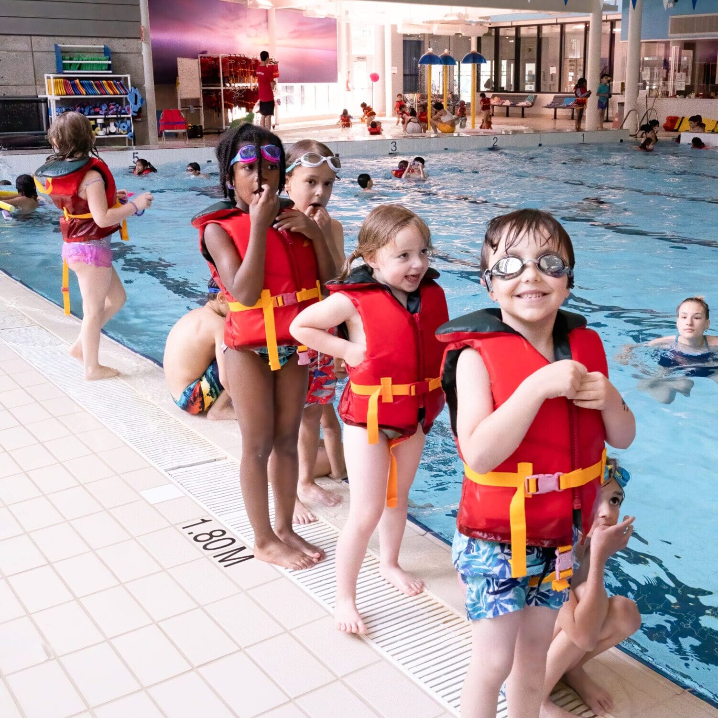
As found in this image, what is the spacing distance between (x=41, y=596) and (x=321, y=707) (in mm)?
1062

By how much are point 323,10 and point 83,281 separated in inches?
802

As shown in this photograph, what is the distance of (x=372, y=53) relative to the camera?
101ft

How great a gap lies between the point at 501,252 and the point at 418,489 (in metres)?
2.79

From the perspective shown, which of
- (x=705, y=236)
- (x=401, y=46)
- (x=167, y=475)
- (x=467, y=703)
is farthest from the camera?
(x=401, y=46)

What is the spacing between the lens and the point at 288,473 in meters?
2.95

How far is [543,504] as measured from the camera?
172 centimetres

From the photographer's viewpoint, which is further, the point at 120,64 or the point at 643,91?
the point at 643,91

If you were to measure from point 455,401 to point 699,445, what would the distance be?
11.3 ft

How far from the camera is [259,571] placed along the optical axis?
9.34 ft

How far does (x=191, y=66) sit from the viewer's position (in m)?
18.9

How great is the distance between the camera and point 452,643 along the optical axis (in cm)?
247

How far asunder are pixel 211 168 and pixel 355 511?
47.8 feet

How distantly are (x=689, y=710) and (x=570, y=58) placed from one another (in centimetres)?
3084

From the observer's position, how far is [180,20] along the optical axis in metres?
20.6

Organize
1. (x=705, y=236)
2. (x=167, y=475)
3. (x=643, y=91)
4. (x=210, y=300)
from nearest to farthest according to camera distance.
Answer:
(x=167, y=475)
(x=210, y=300)
(x=705, y=236)
(x=643, y=91)

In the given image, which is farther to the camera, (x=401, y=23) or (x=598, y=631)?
(x=401, y=23)

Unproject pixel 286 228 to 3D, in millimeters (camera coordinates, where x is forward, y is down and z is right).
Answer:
(2713, -415, -232)

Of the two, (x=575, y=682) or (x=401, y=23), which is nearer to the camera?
(x=575, y=682)

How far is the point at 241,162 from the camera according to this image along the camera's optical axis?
2.63 metres

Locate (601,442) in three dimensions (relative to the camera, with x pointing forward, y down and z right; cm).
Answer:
(175, 17, 50)

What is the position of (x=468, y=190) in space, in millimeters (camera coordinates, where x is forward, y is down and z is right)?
(14047, -2785, 1800)

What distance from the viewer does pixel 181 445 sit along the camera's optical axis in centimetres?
394
